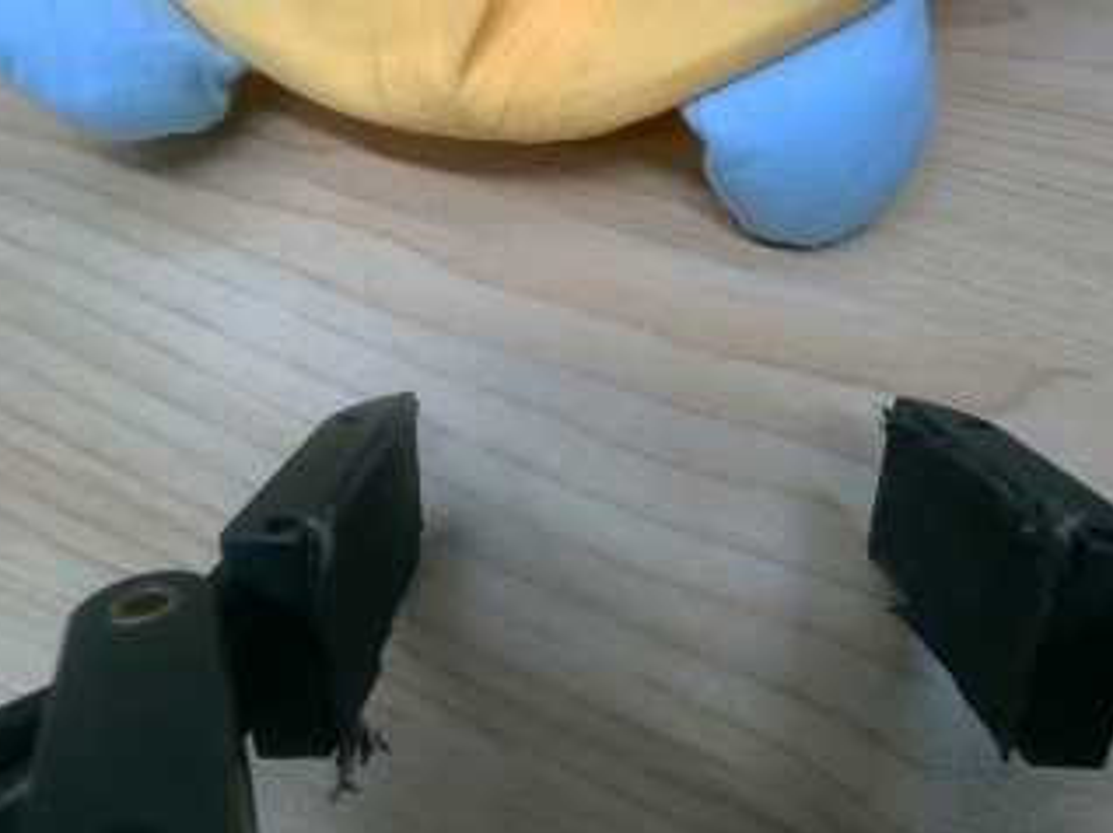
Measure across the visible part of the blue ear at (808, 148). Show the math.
Actual size ≈ 3.8 cm
Edge pixels: (721, 193), (933, 85)
Size in the image = √((933 − 721)² + (193 − 85)²) = 238 px
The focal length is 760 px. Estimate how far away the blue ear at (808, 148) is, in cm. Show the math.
Depth = focal length × actual size ÷ size in the image = 760 × 3.8 ÷ 238 = 12.1 cm
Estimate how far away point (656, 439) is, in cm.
11.7
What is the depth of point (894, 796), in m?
0.093
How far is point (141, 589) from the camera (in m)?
0.064
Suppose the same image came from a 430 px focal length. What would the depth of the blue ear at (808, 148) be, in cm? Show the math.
Depth = focal length × actual size ÷ size in the image = 430 × 3.8 ÷ 238 = 6.9 cm
